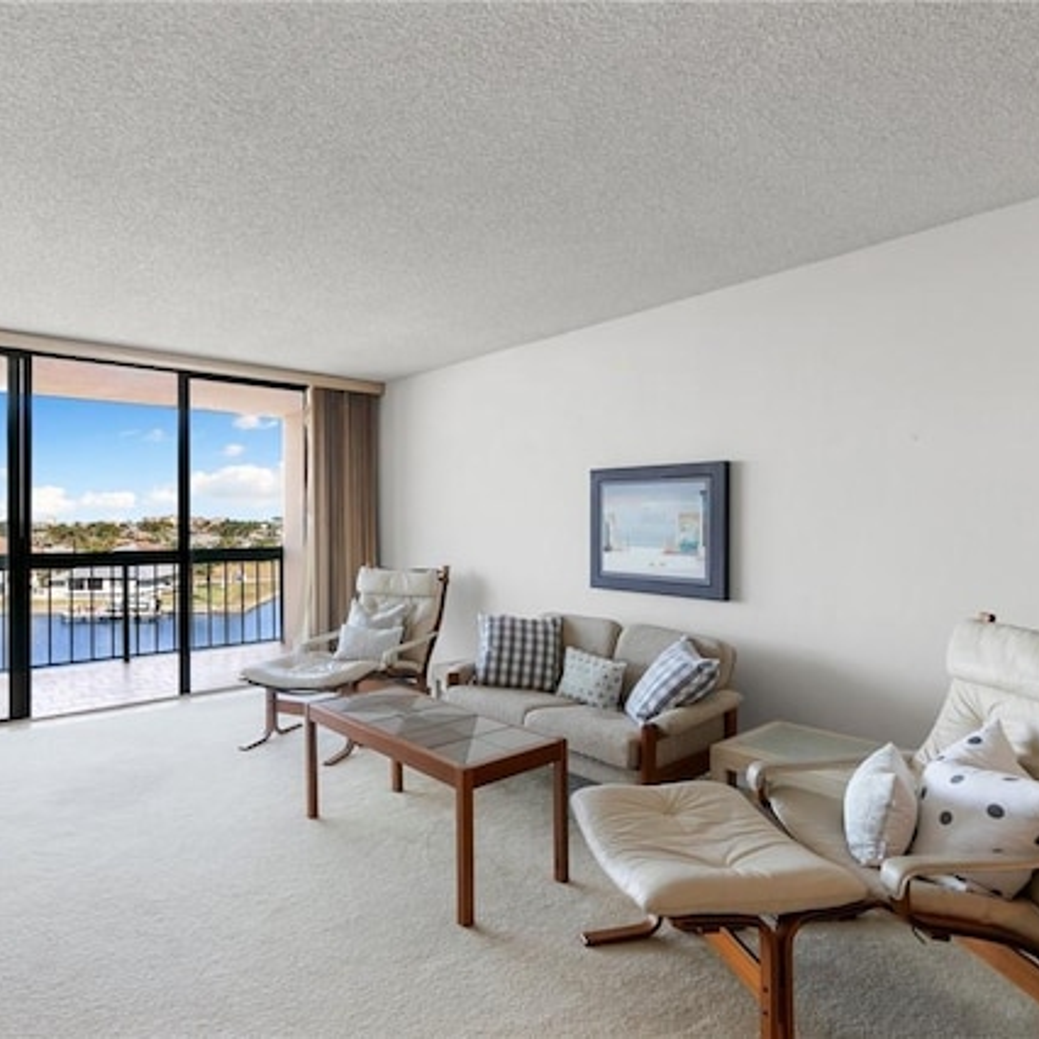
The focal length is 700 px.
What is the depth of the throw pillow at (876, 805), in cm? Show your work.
Opposite edges: (880, 746), (880, 865)
Real size: about 31.8 cm
Apparent size = 865 - 746 = 119 px
Distance = focal length * real size / apparent size = 700 * 31.8 / 119 = 187.1 cm
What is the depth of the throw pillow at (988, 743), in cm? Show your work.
Opposite edges: (936, 757), (1029, 776)
Real size: about 25.9 cm
Apparent size = sqrt((1029 - 936)^2 + (776 - 757)^2) = 95 px
Distance = focal length * real size / apparent size = 700 * 25.9 / 95 = 190.8 cm
